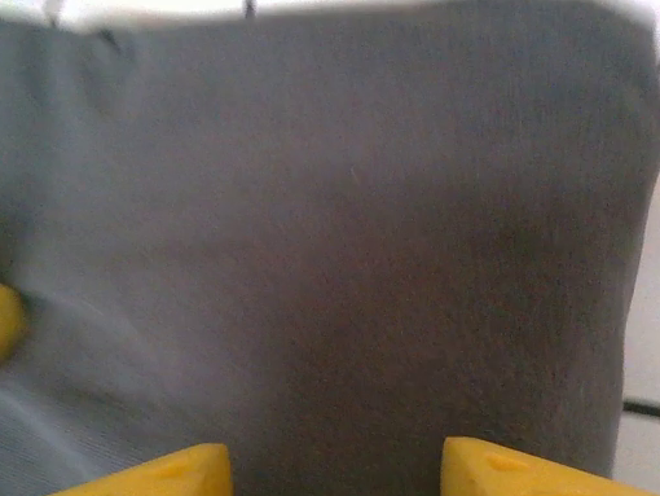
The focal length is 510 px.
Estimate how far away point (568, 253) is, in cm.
11.8
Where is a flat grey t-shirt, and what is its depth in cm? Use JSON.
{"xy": [337, 223], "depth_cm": 13.5}
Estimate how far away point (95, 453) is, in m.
0.134
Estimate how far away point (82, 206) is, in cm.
16.3
